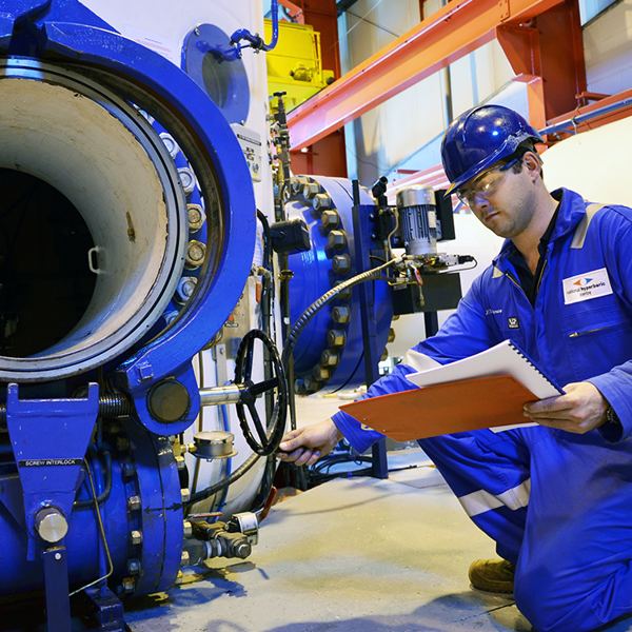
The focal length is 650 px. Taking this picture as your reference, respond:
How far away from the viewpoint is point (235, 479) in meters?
1.81

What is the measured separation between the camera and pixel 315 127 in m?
7.33

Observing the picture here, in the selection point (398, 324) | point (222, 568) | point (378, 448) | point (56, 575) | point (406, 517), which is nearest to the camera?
point (56, 575)

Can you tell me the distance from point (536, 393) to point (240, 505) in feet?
4.34

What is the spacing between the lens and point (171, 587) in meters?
1.45

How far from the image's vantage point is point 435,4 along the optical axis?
25.4 ft

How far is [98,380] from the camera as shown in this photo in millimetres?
1413

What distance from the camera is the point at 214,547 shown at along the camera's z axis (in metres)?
1.57

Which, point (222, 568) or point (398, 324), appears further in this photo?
point (398, 324)

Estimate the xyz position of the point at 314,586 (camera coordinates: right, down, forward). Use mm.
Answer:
(-4, 667, 1597)

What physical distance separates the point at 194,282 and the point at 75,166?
456 mm

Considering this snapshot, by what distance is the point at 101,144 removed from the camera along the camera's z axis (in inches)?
56.5

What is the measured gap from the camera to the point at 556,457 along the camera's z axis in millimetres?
1412

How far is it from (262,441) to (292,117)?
21.9ft

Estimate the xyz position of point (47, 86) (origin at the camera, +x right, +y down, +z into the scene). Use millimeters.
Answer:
(-521, -445, 1257)

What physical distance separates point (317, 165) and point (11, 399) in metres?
8.43

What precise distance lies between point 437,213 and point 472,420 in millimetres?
1950

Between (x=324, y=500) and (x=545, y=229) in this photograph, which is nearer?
(x=545, y=229)

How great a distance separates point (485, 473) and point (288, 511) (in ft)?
3.27

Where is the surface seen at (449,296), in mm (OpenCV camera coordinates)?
(633, -93, 3074)

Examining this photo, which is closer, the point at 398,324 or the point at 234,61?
the point at 234,61

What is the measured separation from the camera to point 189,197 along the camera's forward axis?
1602 millimetres

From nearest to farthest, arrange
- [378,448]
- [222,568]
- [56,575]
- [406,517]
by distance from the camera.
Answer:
[56,575], [222,568], [406,517], [378,448]
